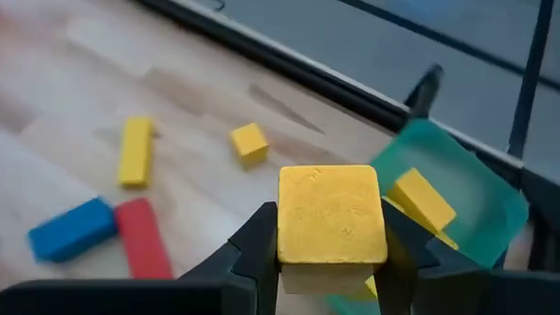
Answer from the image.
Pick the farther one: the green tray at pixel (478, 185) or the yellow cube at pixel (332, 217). the green tray
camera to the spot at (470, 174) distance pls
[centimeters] roughly 29.3 cm
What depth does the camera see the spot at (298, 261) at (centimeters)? roughly 8.2 cm
